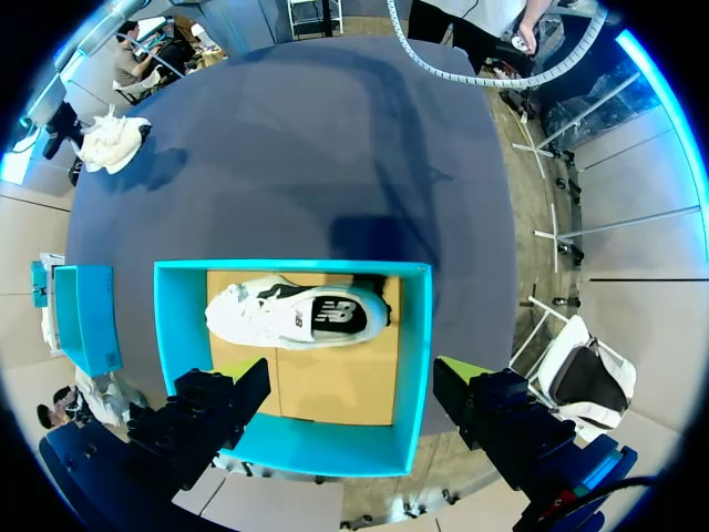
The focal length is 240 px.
camera-to-point (247, 186) minus camera-to-point (163, 369)? A rough figure will do. Use a full sentence.
The distance from the camera to point (247, 186) minus the distance to point (163, 369) comes out to 15 centimetres.

Give me the range from the camera to point (384, 105). A rough figure will do. Tell me briefly.
The camera is separated from point (384, 105) by 39 centimetres.

Find the depth of point (347, 82). A rough figure will do. Tell me briefly.
The scene depth at point (347, 82) is 40 centimetres.

Could you estimate how far point (236, 453) is from the camera? A rough figure will do. Use a full sentence.
From where the picture was taken, point (236, 453) is about 25 centimetres away.

